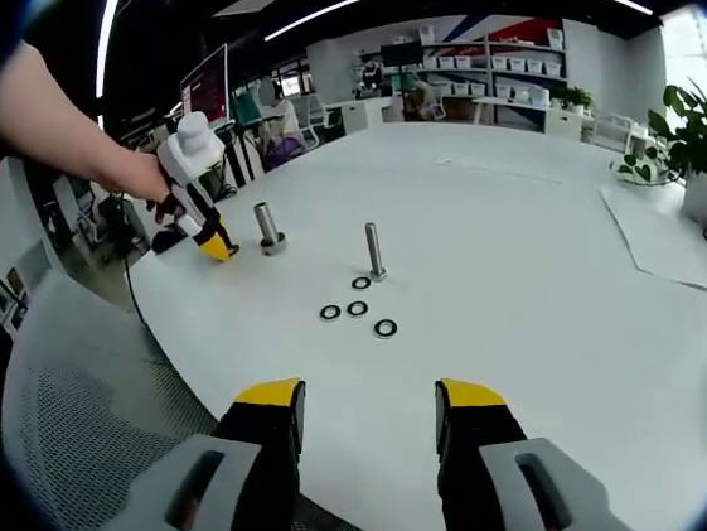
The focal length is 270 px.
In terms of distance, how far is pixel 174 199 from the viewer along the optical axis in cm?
27.0

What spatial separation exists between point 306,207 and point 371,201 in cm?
11.3

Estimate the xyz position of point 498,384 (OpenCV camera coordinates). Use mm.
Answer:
(103, 84, 156)

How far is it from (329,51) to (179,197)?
5.805 metres

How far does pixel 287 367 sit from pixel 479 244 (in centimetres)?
24.2

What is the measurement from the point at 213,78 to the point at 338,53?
5209 millimetres

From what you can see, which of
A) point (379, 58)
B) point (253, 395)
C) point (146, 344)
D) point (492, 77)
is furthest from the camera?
point (379, 58)

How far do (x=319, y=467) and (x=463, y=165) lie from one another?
556 mm

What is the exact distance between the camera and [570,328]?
0.558 feet

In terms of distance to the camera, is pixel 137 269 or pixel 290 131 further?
pixel 290 131

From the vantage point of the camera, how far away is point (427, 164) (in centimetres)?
52.7

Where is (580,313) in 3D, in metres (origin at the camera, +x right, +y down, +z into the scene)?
(0.209, 0.044, 0.177)

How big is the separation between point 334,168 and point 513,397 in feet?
1.928

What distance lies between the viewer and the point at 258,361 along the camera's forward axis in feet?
0.696

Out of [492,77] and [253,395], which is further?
[492,77]

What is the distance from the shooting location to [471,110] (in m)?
3.842

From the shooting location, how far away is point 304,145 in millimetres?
2384

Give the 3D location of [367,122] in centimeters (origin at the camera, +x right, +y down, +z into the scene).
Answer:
(16.7, -179.1, 301.4)

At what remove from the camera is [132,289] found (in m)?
0.363

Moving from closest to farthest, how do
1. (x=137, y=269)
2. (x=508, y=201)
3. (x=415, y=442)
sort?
1. (x=415, y=442)
2. (x=508, y=201)
3. (x=137, y=269)

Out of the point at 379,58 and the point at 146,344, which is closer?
the point at 146,344

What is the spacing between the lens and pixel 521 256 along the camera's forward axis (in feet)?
0.835

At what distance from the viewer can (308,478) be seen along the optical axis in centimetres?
12.8
